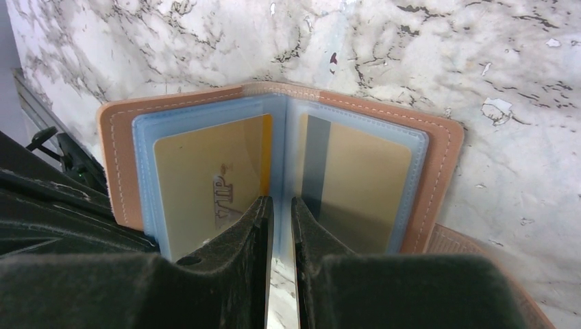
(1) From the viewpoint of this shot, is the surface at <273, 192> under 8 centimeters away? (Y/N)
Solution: N
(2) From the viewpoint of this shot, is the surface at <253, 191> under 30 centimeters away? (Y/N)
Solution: Y
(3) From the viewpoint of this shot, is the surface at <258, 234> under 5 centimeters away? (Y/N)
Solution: N
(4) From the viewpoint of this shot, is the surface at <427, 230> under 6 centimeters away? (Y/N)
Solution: N
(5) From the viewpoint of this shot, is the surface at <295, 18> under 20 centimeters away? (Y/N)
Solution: Y
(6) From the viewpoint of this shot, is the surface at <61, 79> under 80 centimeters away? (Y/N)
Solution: Y
